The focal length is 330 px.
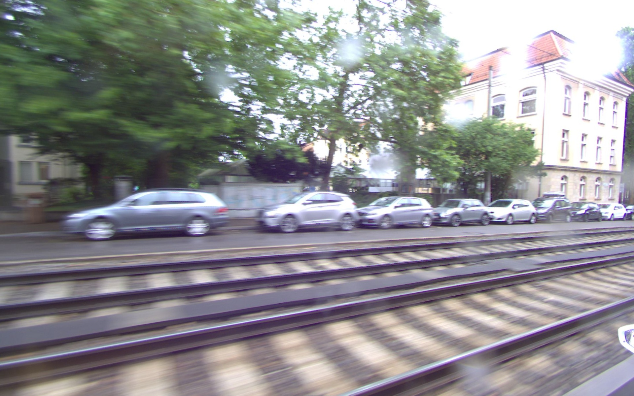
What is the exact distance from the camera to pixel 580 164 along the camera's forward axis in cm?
3418

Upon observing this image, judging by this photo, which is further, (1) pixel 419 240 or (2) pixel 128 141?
(2) pixel 128 141

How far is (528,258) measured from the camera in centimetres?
750

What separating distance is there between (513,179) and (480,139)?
6.24 meters

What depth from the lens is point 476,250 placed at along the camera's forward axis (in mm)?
9308

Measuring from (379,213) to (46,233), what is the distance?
11887mm

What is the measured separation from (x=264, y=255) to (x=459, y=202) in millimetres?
13873

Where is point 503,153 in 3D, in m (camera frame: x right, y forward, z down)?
(13.59, 23.99, -3.29)

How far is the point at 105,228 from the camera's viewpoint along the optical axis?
361 inches

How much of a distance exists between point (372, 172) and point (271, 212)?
61.3 feet

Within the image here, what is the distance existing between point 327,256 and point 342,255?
0.33 meters

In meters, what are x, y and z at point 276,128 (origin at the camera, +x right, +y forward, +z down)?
(-1.93, 14.65, -3.13)

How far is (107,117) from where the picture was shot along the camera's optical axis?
30.2 feet

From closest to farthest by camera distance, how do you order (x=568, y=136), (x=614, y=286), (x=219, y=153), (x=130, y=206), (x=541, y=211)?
(x=614, y=286) < (x=130, y=206) < (x=219, y=153) < (x=541, y=211) < (x=568, y=136)

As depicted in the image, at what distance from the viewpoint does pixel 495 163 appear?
22.0 meters

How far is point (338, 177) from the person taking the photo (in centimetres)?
2492

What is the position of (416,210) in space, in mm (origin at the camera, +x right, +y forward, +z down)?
(4576, 15377, 439)

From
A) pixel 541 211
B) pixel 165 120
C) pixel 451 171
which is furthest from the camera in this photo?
pixel 541 211

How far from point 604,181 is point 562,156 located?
10.4m

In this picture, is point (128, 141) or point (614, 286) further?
point (128, 141)

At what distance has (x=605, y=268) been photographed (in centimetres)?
752

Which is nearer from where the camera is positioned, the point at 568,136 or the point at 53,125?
the point at 53,125

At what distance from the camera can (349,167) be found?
57.5 feet
